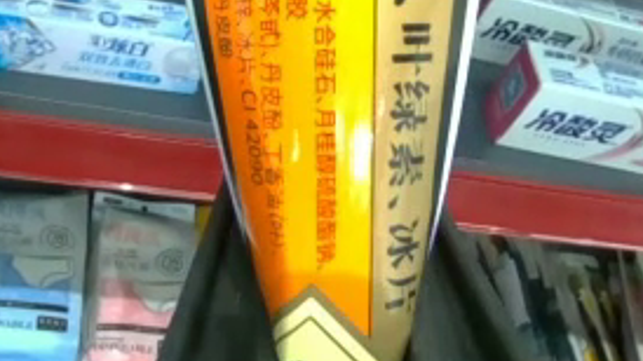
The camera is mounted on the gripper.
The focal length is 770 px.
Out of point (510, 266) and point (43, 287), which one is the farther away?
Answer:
point (510, 266)
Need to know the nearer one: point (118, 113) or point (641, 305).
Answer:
point (118, 113)
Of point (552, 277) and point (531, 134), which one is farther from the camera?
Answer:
point (552, 277)
